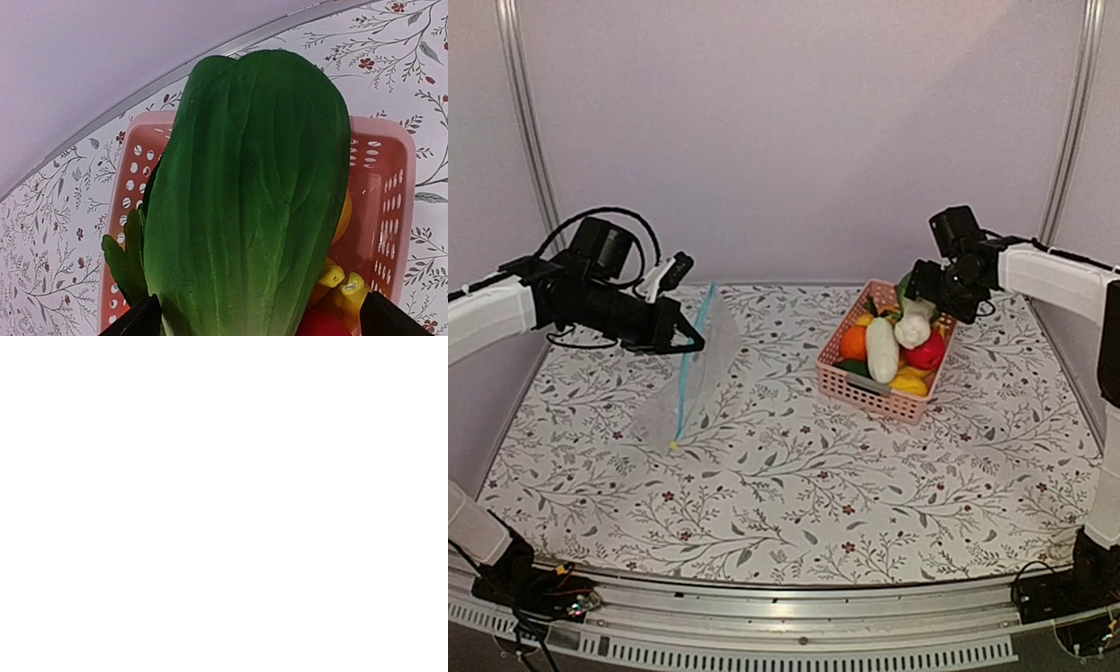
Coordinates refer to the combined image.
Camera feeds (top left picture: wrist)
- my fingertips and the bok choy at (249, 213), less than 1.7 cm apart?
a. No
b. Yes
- a.
